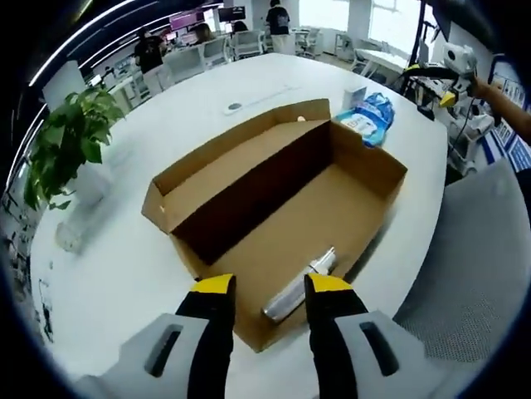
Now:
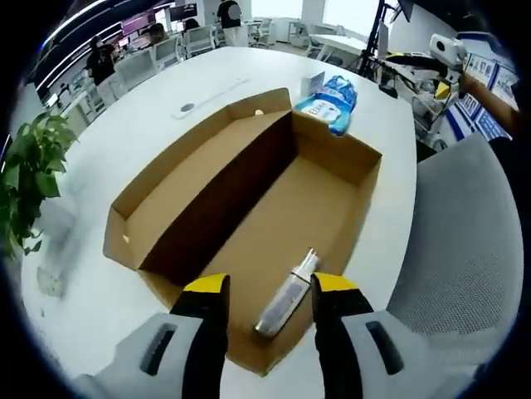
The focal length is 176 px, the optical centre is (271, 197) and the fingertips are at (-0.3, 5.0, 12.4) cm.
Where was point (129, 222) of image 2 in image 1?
[166, 198]
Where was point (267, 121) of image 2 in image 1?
[306, 127]
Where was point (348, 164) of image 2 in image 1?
[376, 175]
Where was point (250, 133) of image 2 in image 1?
[290, 136]
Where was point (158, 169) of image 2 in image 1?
[203, 156]
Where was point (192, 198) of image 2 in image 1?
[227, 184]
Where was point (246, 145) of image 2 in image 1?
[284, 145]
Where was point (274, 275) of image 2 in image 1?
[292, 265]
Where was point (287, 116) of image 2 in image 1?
[325, 125]
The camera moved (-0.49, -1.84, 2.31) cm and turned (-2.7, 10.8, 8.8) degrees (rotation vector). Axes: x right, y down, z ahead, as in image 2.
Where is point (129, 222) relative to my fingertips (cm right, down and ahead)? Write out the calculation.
Match in image 1: (166, 198)
Lens distortion: too large to triangulate
Depth ≈ 20.2 cm
Right of the camera ≈ -21.8 cm
Down from the camera ≈ 3.8 cm
From the fingertips = (right, down, depth) - fingertips = (-21.8, 3.8, 20.2) - (-0.3, 5.0, 12.4) = (-21.5, -1.2, 7.8) cm
Would closing now pinch that exact spot? no
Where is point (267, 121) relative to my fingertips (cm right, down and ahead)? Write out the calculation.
Match in image 1: (306, 127)
Lens distortion: small
Without the rotation = (306, 127) rotated by (2.7, -10.8, -8.8) degrees = (261, 116)
Shift in x = 261 - 267 = -6 px, too small to triangulate
Depth ≈ 23.5 cm
Right of the camera ≈ -0.6 cm
Down from the camera ≈ -10.9 cm
From the fingertips = (right, down, depth) - fingertips = (-0.6, -10.9, 23.5) - (-0.3, 5.0, 12.4) = (-0.3, -15.9, 11.1) cm
Would closing now pinch that exact spot? no
